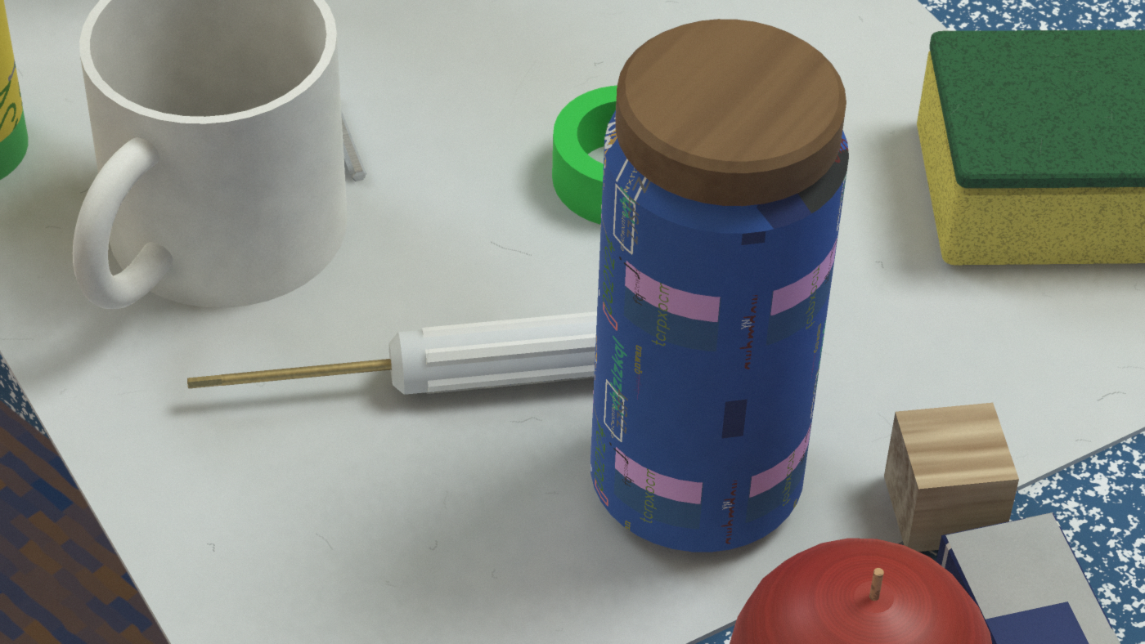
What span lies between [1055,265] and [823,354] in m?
0.086

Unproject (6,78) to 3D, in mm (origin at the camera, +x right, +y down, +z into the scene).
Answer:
(-178, -76, 800)

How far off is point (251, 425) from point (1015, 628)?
0.756 feet

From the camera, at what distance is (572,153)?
80.7 cm

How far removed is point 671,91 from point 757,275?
0.167ft

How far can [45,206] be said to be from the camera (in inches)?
31.98

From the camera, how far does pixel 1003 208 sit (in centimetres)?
78.3

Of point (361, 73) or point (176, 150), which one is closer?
point (176, 150)

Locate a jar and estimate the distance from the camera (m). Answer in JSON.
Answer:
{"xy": [714, 280], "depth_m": 0.635}

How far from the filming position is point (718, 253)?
0.628m

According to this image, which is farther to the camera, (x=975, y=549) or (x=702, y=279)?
(x=975, y=549)

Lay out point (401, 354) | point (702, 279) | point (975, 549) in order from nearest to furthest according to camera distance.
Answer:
point (702, 279)
point (975, 549)
point (401, 354)

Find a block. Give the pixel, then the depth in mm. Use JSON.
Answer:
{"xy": [949, 472], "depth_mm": 708}

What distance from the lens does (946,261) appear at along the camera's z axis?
801mm

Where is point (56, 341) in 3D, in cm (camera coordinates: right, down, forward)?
(-15.7, 0.6, 77.3)

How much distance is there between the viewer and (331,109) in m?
0.760

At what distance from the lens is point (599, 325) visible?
68.4cm

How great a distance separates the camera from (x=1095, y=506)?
74.0 cm

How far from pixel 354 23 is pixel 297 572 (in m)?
0.238
